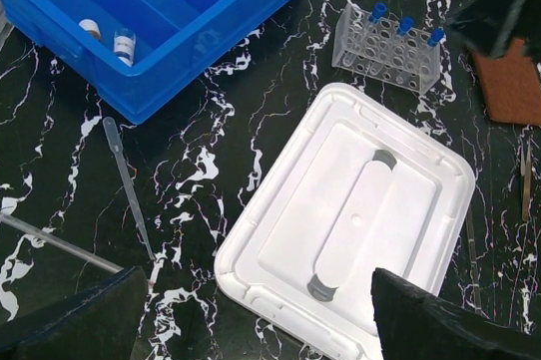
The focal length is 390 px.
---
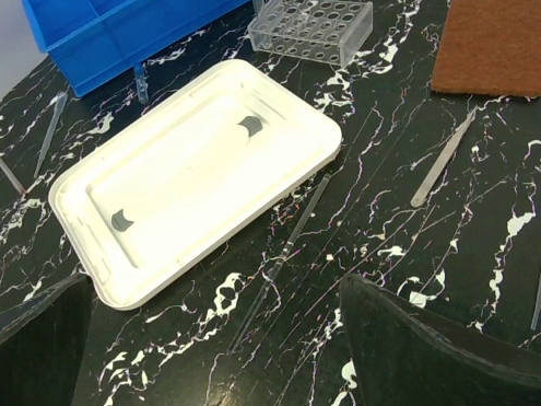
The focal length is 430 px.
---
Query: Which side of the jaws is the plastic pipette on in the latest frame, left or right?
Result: right
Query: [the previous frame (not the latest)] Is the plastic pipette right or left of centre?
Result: left
